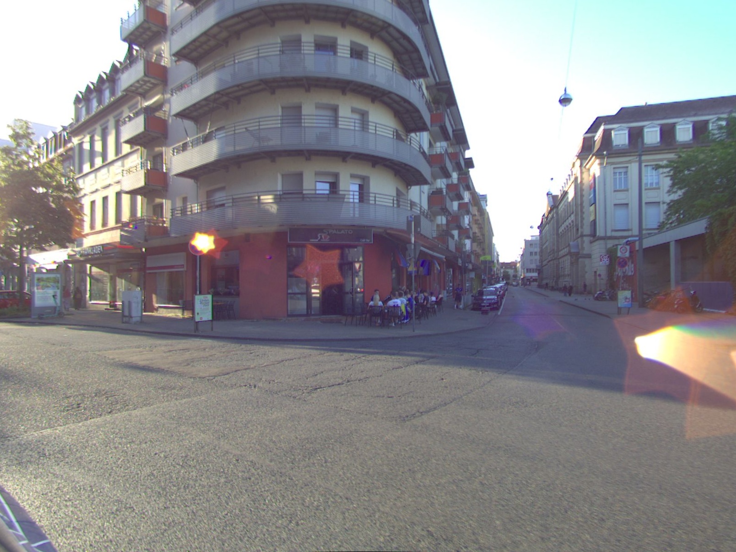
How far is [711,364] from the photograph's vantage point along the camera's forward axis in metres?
9.28

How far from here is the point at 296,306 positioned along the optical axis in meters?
19.4

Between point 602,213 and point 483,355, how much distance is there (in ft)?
179

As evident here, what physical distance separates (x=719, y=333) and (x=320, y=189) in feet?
51.1

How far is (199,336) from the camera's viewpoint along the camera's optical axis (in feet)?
49.5

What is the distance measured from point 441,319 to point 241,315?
966 cm

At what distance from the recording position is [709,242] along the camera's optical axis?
26.9 metres

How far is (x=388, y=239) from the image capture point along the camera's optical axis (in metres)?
20.5

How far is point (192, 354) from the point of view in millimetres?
10806

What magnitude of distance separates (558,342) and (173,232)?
17.3 m

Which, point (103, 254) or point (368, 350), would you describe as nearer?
point (368, 350)

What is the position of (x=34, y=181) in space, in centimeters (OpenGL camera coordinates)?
(-1946, 535, -2670)

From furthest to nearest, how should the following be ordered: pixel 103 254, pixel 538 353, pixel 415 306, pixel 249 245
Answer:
1. pixel 103 254
2. pixel 249 245
3. pixel 415 306
4. pixel 538 353

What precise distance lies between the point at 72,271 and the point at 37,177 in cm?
1117

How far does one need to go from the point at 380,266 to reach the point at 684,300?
16194mm

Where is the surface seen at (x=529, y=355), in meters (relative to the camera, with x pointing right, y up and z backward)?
(3.61, -1.73, -10.28)

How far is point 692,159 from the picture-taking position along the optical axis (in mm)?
35919

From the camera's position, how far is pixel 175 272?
24.2 metres

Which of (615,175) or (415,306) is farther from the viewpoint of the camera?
(615,175)

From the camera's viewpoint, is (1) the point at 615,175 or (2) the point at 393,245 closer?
(2) the point at 393,245

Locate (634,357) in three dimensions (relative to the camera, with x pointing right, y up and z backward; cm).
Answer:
(594, -176, -1025)

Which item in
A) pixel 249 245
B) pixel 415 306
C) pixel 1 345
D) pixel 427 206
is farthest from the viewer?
pixel 427 206

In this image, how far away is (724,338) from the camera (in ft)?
46.3
